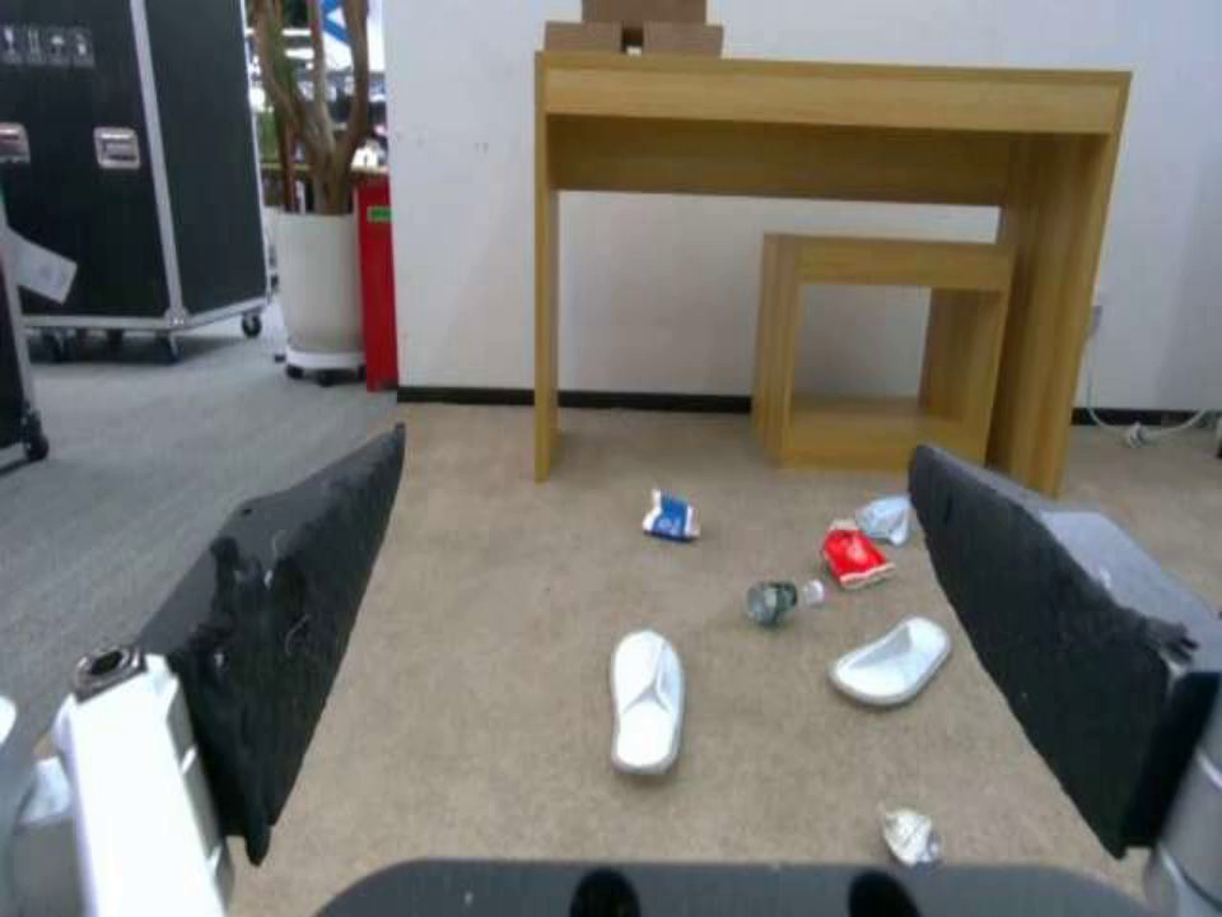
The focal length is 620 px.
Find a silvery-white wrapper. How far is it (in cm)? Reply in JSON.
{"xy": [910, 836], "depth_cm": 69.5}
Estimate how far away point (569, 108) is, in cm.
142.3
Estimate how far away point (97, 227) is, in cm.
233.8
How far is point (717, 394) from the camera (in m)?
2.174
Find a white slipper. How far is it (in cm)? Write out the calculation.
Pixel: (647, 673)
Opposite edges: (614, 702), (682, 702)
Apparent size = 682 - 614 = 68 px
Actual size ~ 9.7 cm
Distance from the camera = focal length * actual size / apparent size = 620 * 9.7 / 68 = 88.4 cm
